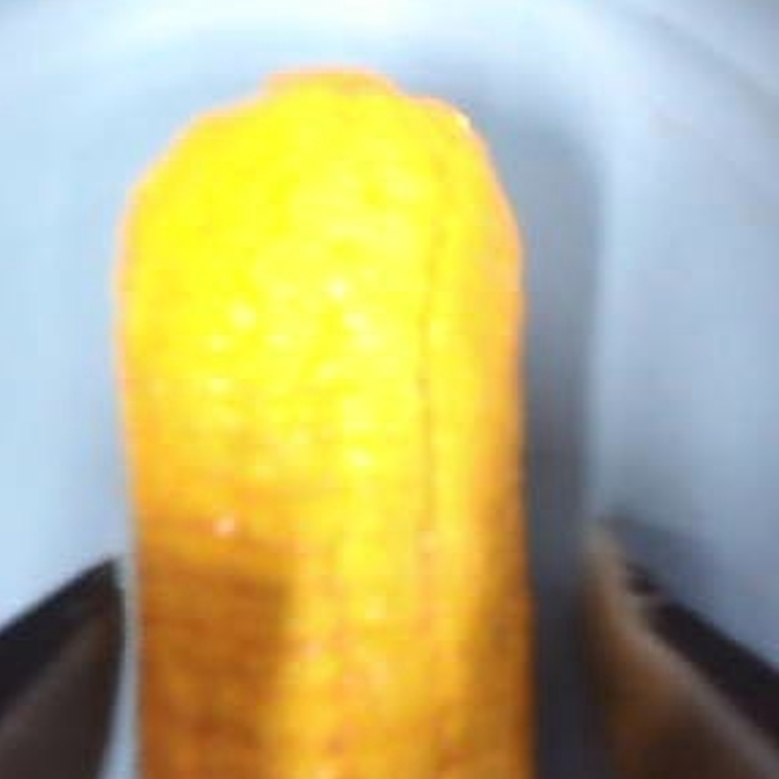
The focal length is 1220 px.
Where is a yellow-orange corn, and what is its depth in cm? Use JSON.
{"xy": [322, 241], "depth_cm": 11.3}
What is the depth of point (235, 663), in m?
0.11
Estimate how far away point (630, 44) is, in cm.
14.6
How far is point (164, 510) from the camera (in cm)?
11.3
